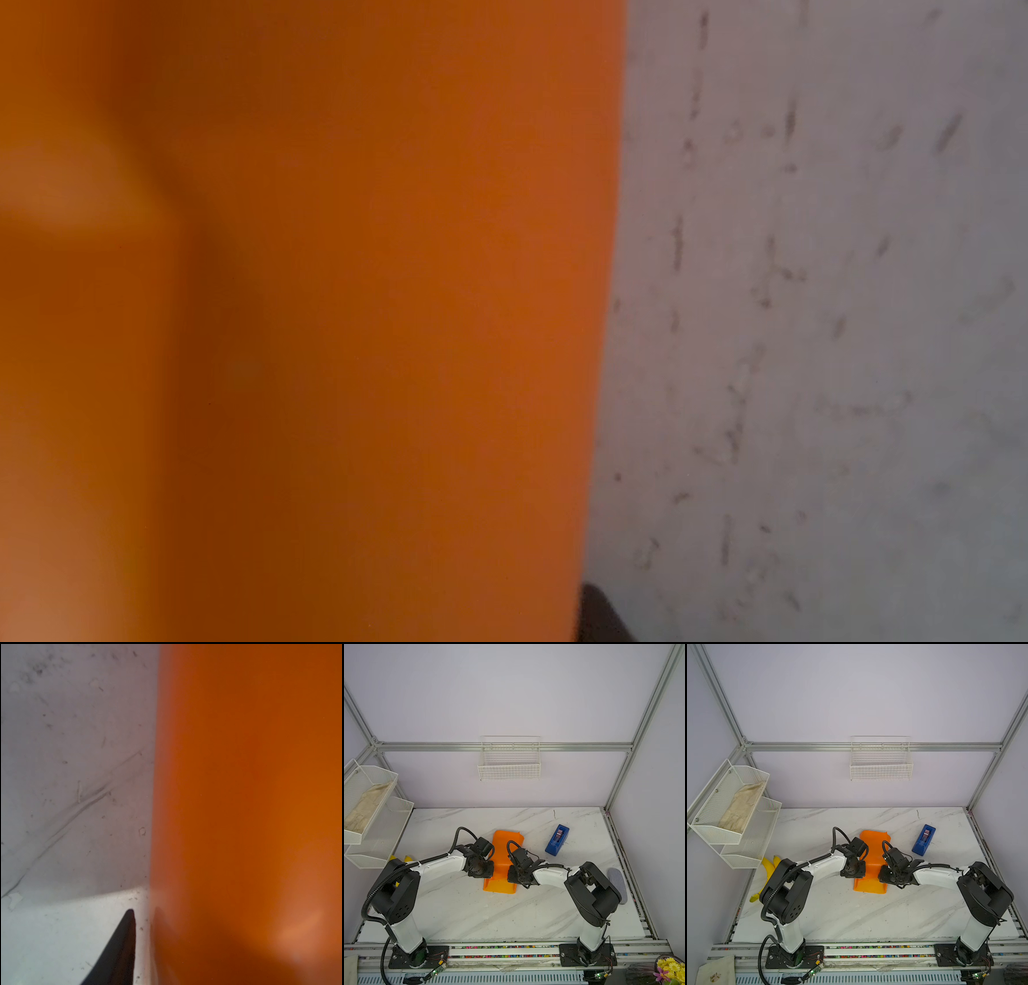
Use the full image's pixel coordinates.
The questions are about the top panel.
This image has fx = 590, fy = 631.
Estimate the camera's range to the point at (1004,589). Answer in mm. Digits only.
85
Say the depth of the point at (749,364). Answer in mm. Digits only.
89
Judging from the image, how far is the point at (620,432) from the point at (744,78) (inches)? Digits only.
2.0
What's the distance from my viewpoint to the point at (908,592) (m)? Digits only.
0.088
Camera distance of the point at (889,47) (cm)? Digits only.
8.0
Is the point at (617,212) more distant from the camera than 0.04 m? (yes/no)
Yes
